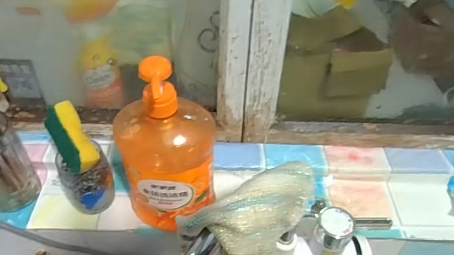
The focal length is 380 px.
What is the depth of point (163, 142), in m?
0.433
